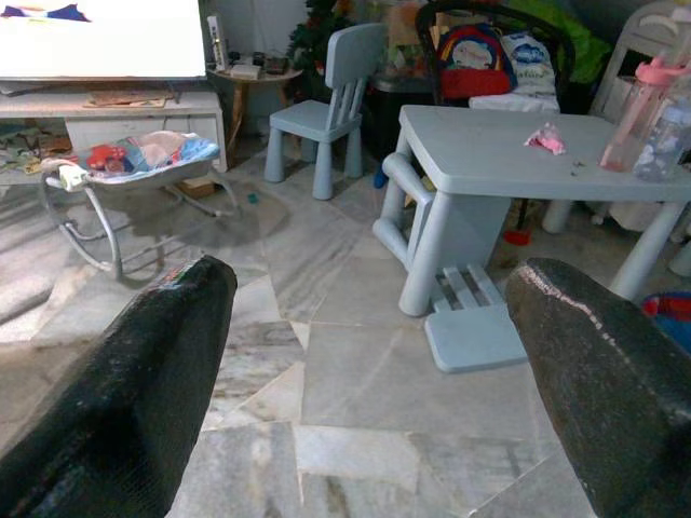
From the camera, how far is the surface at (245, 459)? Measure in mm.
~928 mm
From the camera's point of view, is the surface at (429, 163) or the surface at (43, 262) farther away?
the surface at (43, 262)
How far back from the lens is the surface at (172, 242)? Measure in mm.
~1475 mm
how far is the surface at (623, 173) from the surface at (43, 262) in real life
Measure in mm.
~1675 mm
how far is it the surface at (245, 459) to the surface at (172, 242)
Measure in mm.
~810 mm
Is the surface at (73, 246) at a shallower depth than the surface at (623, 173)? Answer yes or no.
no
